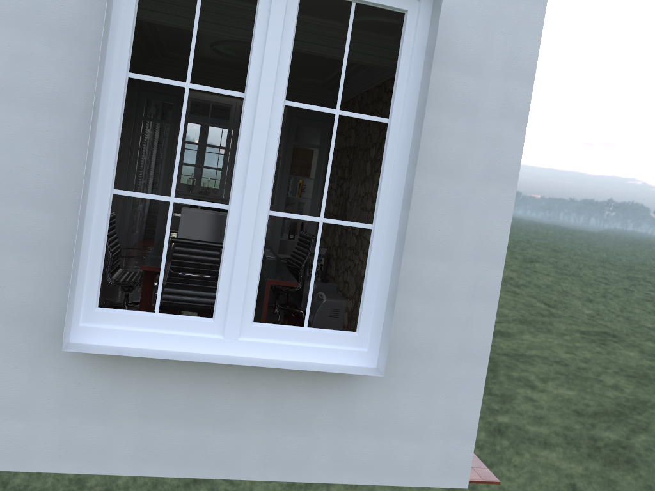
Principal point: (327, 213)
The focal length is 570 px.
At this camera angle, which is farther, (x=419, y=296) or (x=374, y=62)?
(x=374, y=62)

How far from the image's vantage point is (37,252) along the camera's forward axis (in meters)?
2.70

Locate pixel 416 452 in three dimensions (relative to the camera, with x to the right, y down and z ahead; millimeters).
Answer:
(498, 1332, 3162)

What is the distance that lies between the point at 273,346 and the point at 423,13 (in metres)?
1.83

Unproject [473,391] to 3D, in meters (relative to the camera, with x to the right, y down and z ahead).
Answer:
(0.83, 1.01, 3.20)

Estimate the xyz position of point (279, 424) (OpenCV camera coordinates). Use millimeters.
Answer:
(-252, 1116, 2994)

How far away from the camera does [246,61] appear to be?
7093mm

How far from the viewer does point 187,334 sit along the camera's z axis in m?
2.73

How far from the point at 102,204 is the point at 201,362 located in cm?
93

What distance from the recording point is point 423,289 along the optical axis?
10.2 ft

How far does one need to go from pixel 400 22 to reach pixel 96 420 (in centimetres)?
359

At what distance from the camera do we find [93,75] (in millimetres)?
2686

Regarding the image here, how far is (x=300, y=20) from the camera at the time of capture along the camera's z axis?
16.2 feet

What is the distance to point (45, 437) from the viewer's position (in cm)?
276

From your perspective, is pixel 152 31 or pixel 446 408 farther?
pixel 152 31

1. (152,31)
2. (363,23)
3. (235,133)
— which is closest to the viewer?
(363,23)

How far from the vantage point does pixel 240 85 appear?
811cm

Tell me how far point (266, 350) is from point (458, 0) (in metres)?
2.09

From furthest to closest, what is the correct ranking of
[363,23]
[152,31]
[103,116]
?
1. [152,31]
2. [363,23]
3. [103,116]

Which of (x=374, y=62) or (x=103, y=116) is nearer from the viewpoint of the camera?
(x=103, y=116)

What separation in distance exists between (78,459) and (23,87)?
1.82 meters

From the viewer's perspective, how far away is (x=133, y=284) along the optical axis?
5244mm

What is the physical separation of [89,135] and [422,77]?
1.60m
